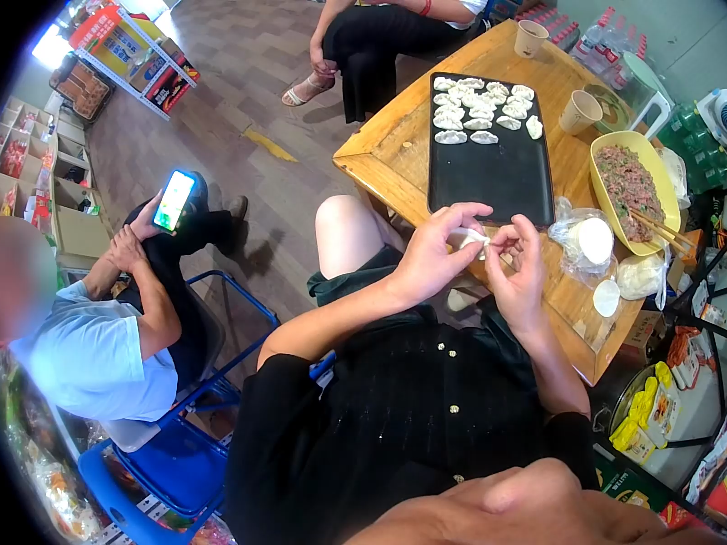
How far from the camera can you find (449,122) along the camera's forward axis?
1.416 feet

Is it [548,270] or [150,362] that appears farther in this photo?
[150,362]

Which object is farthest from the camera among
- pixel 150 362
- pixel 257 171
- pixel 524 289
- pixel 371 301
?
pixel 257 171

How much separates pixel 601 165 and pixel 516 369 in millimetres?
425

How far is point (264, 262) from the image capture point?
1179mm

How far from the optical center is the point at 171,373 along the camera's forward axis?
52.8cm

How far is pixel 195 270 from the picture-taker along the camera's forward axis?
3.977ft

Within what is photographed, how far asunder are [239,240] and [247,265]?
0.119 metres

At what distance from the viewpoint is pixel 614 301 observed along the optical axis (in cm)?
37.0

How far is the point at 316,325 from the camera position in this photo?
358 mm

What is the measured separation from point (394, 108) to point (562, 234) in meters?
0.386

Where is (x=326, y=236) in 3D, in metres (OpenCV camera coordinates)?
(-0.075, -0.071, 0.553)

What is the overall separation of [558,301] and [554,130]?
0.345m

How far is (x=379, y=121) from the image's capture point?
47.1 centimetres

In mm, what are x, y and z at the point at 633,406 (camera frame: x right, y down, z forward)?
(927, 477, 536)

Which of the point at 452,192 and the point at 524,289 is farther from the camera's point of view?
the point at 452,192

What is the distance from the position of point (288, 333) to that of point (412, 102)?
1.523ft

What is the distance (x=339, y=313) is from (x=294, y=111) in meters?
1.278

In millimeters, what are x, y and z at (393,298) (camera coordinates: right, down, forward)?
(34, 30, 316)

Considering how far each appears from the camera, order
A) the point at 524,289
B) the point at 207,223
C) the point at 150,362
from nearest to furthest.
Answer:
the point at 524,289, the point at 150,362, the point at 207,223

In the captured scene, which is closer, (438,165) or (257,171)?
(438,165)

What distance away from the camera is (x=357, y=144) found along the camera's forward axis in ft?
1.550

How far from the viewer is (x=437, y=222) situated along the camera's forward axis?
0.953 ft
